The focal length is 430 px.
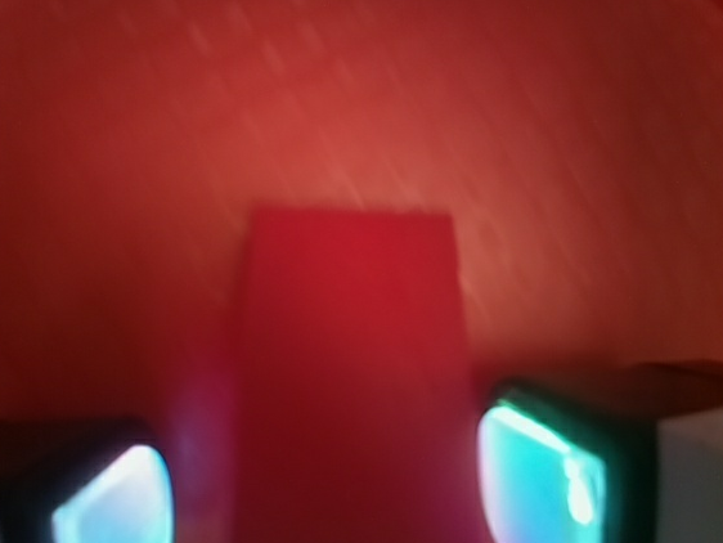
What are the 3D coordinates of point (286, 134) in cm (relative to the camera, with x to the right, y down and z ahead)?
(-1.5, -2.7, 8.4)

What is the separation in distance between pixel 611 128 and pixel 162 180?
0.094 meters

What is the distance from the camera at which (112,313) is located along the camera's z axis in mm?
79

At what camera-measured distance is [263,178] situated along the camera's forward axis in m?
0.083

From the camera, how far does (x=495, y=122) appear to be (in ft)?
0.291

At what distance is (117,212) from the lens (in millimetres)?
79

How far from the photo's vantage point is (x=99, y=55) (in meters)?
0.079

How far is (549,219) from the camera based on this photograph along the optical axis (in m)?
0.090

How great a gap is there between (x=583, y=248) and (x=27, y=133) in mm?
116

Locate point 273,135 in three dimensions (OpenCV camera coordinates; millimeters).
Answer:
(-17, -27, 83)

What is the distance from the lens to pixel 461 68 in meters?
0.088

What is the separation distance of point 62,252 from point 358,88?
2.64 inches

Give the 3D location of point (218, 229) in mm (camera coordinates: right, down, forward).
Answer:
(-28, -8, 82)

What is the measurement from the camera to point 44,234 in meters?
0.077

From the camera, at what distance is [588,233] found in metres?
0.091

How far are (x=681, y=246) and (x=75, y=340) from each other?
12.9 centimetres

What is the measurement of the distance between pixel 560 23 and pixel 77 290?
0.114 metres

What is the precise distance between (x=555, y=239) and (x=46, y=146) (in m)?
0.104
